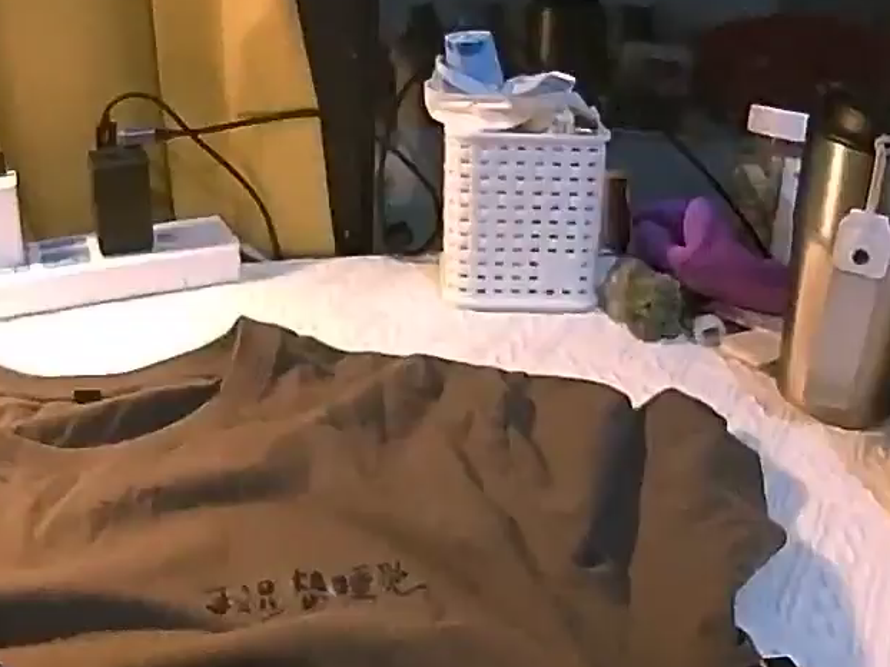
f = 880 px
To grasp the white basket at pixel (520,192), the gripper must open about 9.6cm.
